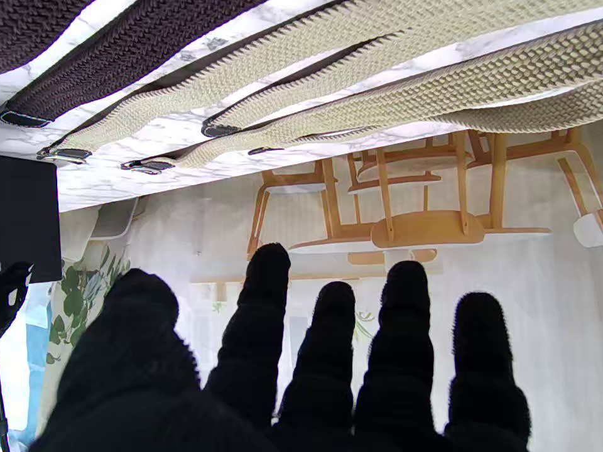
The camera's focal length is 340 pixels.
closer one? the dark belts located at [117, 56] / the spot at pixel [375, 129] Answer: The nearer one is the dark belts located at [117, 56].
